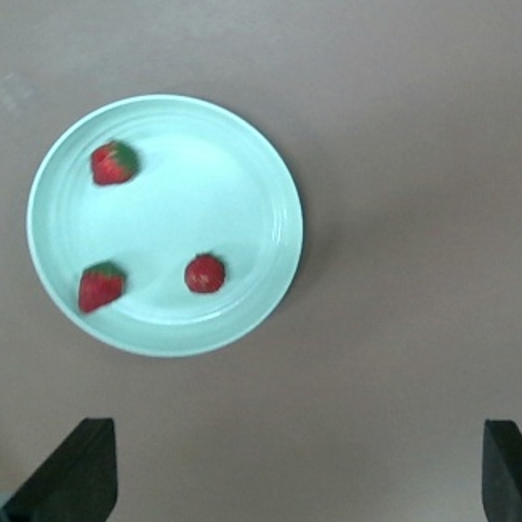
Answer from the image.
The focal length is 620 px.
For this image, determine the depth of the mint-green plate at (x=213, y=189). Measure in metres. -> 0.47 m
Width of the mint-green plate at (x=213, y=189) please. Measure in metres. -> 0.20 m
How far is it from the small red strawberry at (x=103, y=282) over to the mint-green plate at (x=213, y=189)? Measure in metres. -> 0.11 m
